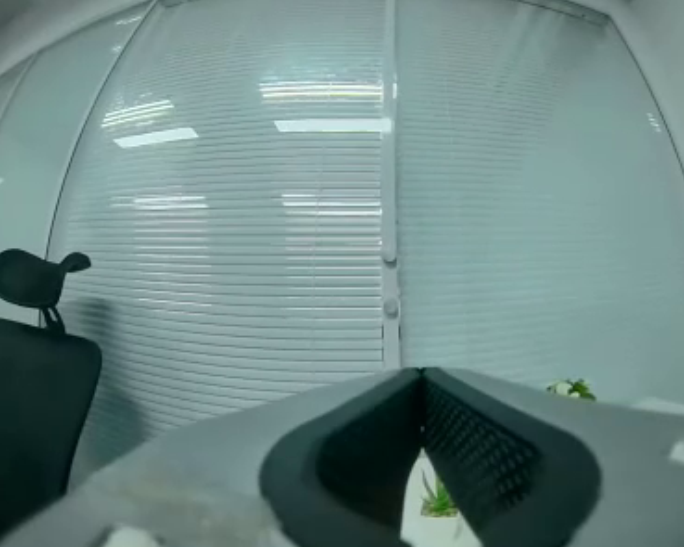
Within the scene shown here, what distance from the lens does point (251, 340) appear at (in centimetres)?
62.5

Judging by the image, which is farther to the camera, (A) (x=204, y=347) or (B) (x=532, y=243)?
(A) (x=204, y=347)

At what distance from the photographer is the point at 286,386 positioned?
0.607m

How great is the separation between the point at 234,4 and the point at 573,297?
1.454 m

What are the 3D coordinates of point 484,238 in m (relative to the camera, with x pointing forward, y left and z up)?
(0.574, -0.321, 0.073)

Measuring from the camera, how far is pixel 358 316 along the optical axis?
59.4 centimetres

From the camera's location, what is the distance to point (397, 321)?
0.575 metres

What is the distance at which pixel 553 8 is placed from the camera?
58.6 centimetres

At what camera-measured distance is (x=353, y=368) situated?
1.926 ft

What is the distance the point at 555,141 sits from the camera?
557mm

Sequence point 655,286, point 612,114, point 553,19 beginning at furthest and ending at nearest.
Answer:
point 553,19 > point 612,114 > point 655,286

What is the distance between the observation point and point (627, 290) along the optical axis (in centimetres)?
50.4

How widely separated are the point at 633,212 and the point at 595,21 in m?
0.916

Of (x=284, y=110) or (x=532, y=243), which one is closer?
(x=532, y=243)

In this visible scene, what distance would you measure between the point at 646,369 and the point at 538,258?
47.3cm

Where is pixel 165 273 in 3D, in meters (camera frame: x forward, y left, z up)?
(0.668, 0.432, -0.012)

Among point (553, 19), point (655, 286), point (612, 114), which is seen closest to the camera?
point (655, 286)

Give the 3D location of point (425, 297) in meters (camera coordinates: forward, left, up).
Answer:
(0.587, -0.176, -0.055)

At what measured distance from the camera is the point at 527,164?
56.8 centimetres

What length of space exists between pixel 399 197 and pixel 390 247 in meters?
0.122

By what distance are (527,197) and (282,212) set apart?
0.591 meters

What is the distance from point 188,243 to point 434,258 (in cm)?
58.1
